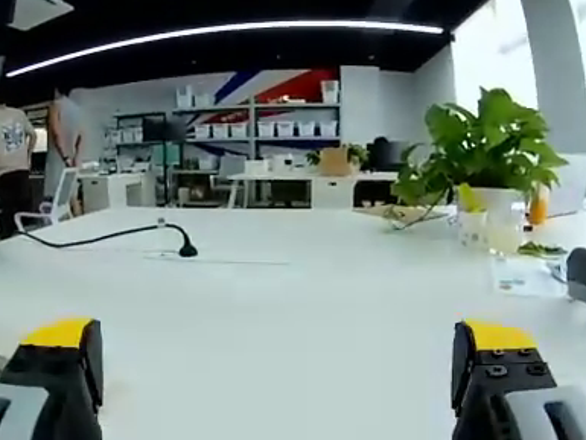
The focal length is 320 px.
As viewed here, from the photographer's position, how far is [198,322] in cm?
36.8

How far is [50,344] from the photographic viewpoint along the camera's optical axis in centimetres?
7.8

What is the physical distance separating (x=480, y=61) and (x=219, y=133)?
3948 mm

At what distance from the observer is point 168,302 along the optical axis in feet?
1.360

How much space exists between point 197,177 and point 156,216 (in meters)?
4.152

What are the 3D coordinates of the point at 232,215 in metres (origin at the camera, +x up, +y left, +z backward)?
(0.014, 0.204, -1.067)

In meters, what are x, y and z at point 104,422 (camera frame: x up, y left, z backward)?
(-0.164, 0.141, -0.181)

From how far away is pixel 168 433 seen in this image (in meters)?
0.188

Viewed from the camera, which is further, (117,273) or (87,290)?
(117,273)

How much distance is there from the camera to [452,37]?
343.9cm

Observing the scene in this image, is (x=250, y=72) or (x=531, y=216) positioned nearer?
(x=531, y=216)

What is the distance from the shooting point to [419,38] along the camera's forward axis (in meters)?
4.097

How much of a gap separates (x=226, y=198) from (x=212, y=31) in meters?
2.481

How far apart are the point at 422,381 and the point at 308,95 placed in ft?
17.125

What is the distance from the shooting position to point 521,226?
0.556 meters

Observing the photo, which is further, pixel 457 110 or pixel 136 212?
pixel 136 212

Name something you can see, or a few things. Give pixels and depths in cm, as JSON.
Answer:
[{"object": "potted plant", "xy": [474, 157], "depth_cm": 62.0}]

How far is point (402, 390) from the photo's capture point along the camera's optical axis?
0.794 feet
